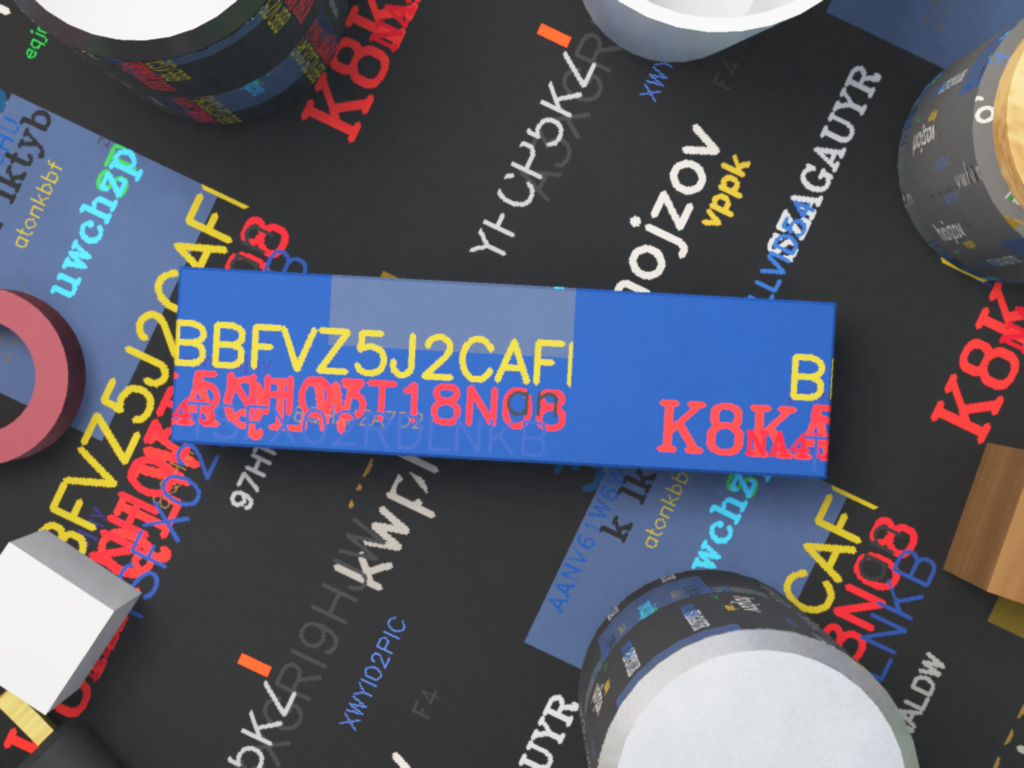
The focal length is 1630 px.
What's the range from the camera to the spot at pixel (347,267)? Reply in plain English.
Answer:
It's roughly 18.7 inches from the lens.
Would you say the cube @ (55,617) lies more than 8 inches from where the camera is? Write 1 for yes and 0 for no.
Answer:
1
The box @ (503,372) to the cube @ (55,617), how far? Reply in plain English.
Answer:
Just about 5.5 inches.
how far away is the box @ (503,372) from the camera in this shot
Reply in plain English.
Answer:
The box @ (503,372) sits about 17.2 inches away.
From the spot at pixel (981,356), how far is the spot at pixel (347,267)? Reply in plain English.
Answer:
It's about 7.3 inches.
